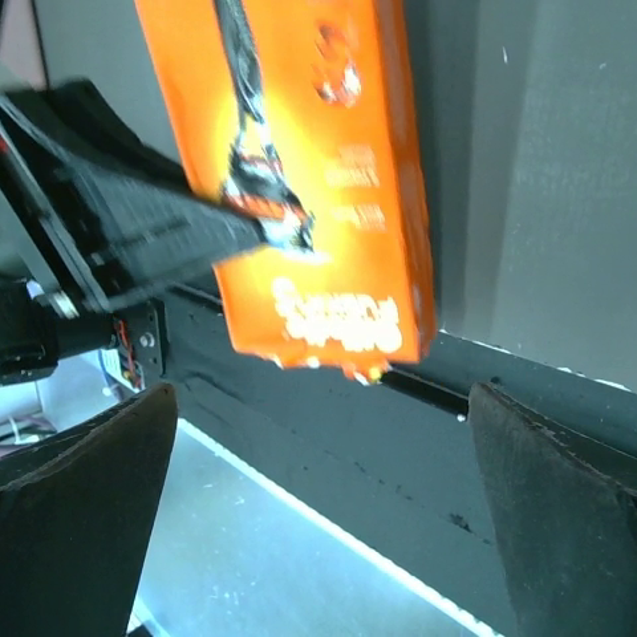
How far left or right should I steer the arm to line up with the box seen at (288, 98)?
left: 13 mm

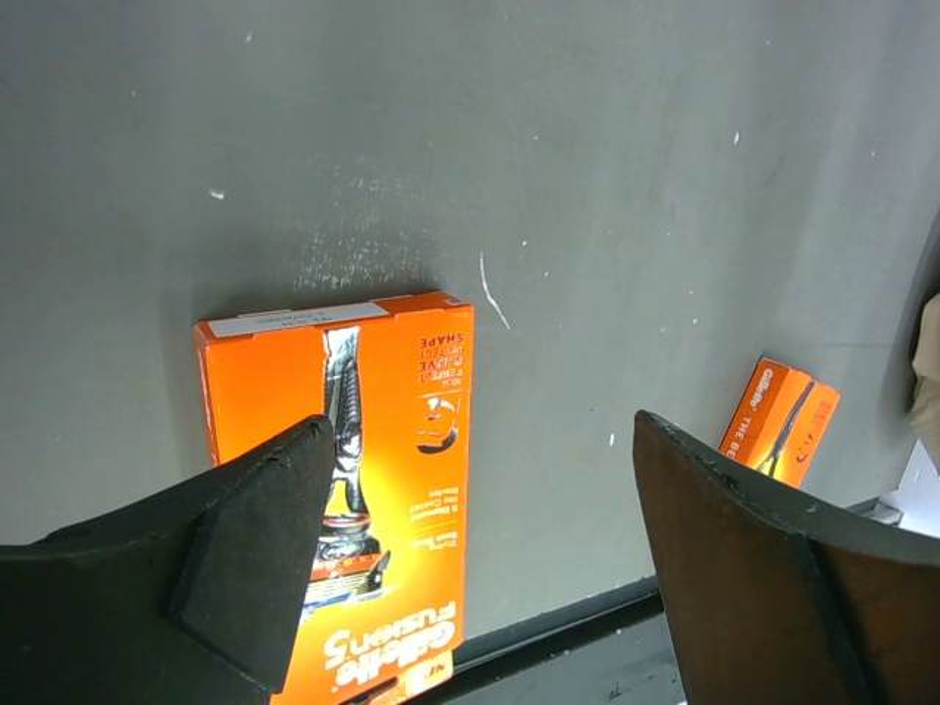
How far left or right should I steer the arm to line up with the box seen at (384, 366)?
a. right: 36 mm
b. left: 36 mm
b. left: 36 mm

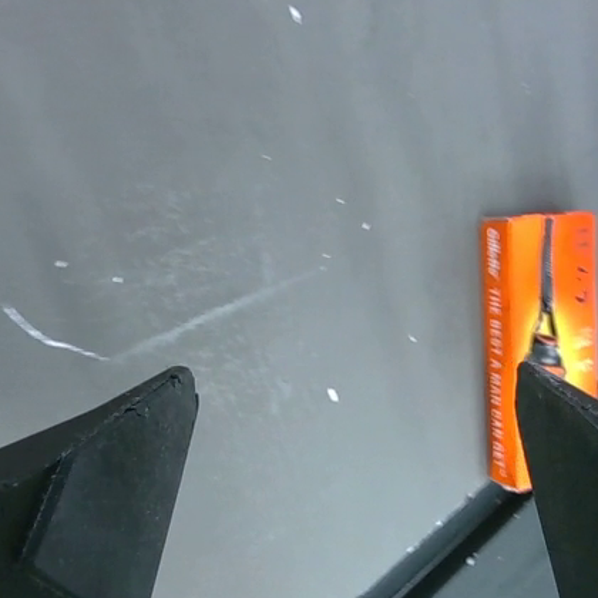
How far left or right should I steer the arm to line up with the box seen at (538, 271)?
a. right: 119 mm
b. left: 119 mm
a. right: 119 mm

